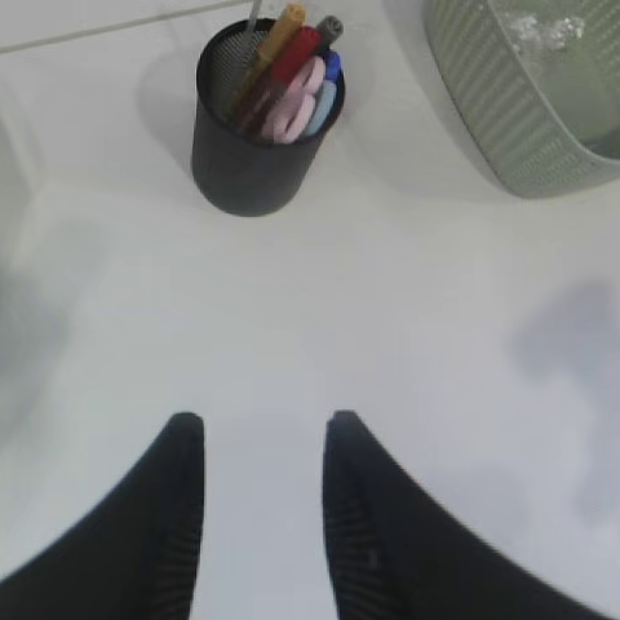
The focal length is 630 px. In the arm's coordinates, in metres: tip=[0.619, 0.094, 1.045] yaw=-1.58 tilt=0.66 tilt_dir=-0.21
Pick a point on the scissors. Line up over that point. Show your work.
Scissors: at (293, 106)
Where the gripper would land: (188, 465)
Gap right in the image ≈ 0.044 m
Gap up in the image ≈ 0.186 m
Image right, in the arm's axes = (cos(yaw), sin(yaw)) = (cos(-1.58), sin(-1.58)) = (-0.009, -1.000)
Image up, in the arm's axes = (-sin(yaw), cos(yaw)) = (1.000, -0.009)
Move = gap right · image right + gap up · image up = 0.044 · (-0.009, -1.000) + 0.186 · (1.000, -0.009) = (0.186, -0.046) m
Goal = tip + move = (0.619, 0.094) + (0.186, -0.046) = (0.805, 0.048) m
Distance to move = √(0.186² + (-0.046)²) = 0.192 m
Lined up already (within 0.02 m)? 0.192 ≥ 0.02, so no
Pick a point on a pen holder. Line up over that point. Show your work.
Pen holder: at (253, 155)
Where the gripper would land: (188, 465)
Gap right in the image ≈ 0.024 m
Gap up in the image ≈ 0.161 m
Image right, in the arm's axes = (cos(yaw), sin(yaw)) = (cos(-1.58), sin(-1.58)) = (-0.009, -1.000)
Image up, in the arm's axes = (-sin(yaw), cos(yaw)) = (1.000, -0.009)
Move = gap right · image right + gap up · image up = 0.024 · (-0.009, -1.000) + 0.161 · (1.000, -0.009) = (0.161, -0.025) m
Goal = tip + move = (0.619, 0.094) + (0.161, -0.025) = (0.780, 0.069) m
Distance to move = √(0.161² + (-0.025)²) = 0.163 m
Lined up already (within 0.02 m)? 0.163 ≥ 0.02, so no
